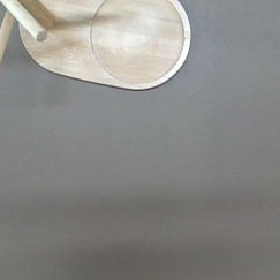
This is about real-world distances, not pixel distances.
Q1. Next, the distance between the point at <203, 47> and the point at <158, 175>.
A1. roughly 17.8 cm

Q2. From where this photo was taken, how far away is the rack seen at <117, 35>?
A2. 57.4 cm.

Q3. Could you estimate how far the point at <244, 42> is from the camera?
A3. Estimated at 57.9 cm.

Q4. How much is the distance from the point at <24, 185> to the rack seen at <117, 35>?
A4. ~23.1 cm

